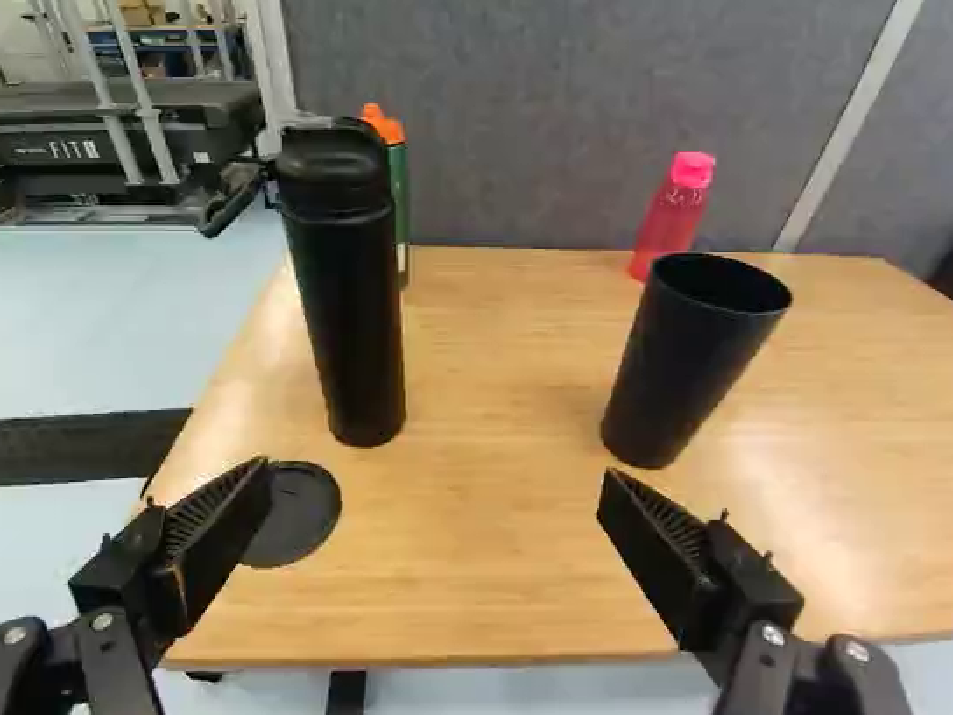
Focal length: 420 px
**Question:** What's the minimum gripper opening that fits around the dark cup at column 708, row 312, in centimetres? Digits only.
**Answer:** 8.0

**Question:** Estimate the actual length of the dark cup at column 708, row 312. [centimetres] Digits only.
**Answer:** 17.5

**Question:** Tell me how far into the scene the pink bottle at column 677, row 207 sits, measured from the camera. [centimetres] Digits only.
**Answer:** 54.9

